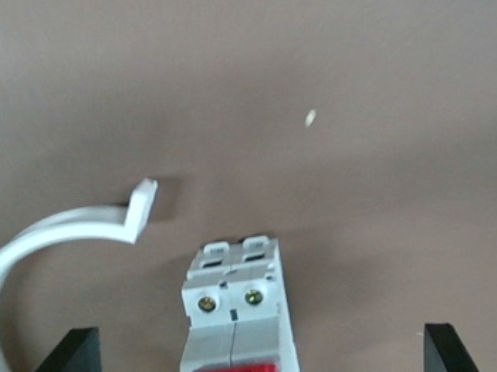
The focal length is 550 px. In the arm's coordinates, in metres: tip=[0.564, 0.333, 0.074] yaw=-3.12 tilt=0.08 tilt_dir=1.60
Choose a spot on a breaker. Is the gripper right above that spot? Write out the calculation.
Breaker: pixel (242, 362)
Going straight down, the gripper lands at: (269, 267)
Offset right in the picture: about -0.008 m
Offset up in the picture: about -0.021 m
Picture right, in the arm's axes = (cos(yaw), sin(yaw)) = (cos(-3.12), sin(-3.12)) = (-1.000, -0.022)
Picture up, in the arm's axes = (-sin(yaw), cos(yaw)) = (0.022, -1.000)
Move = offset right * picture right + offset up * picture up = -0.008 * (-1.000, -0.022) + (-0.021) * (0.022, -1.000) = (0.008, 0.021) m
New position = tip + move = (0.564, 0.333) + (0.008, 0.021) = (0.572, 0.354) m
Distance to move = sqrt(0.008^2 + 0.021^2) = 0.022 m
Lined up (within 0.02 m)? 0.022 >= 0.02, so no
